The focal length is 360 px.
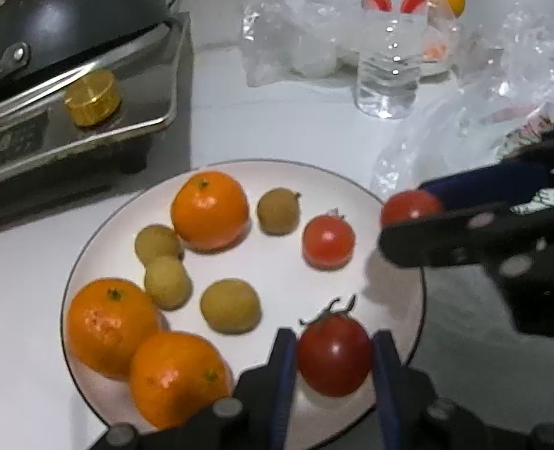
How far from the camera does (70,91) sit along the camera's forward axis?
20.1 centimetres

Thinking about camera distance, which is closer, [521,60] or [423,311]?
[423,311]

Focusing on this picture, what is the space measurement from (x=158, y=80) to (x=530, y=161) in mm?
242

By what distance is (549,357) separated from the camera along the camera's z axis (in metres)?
0.136

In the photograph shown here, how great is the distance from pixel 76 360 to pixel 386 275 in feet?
0.492

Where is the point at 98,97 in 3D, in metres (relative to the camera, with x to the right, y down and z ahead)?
(-0.117, -0.082, 0.202)

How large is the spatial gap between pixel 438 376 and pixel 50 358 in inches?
8.11

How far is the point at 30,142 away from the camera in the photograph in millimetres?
216

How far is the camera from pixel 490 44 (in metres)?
0.312

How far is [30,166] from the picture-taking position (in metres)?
0.210

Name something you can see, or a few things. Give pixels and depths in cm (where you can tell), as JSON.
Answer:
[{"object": "longans", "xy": [230, 306], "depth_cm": 15.0}, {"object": "stemmed tomato", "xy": [334, 354], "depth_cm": 10.3}, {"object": "water bottle", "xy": [391, 19]}, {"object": "mandarins", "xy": [210, 209], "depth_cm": 18.3}, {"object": "plate", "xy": [111, 253], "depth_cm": 18.7}]

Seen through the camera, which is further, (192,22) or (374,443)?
(192,22)

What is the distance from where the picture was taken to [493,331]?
0.500 ft

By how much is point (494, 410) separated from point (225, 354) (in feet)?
0.419

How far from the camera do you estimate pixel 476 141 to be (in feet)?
0.890

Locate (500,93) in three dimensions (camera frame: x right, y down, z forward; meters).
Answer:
(0.201, -0.128, 0.270)

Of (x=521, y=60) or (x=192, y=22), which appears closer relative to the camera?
(x=521, y=60)

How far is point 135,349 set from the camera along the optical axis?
0.427ft
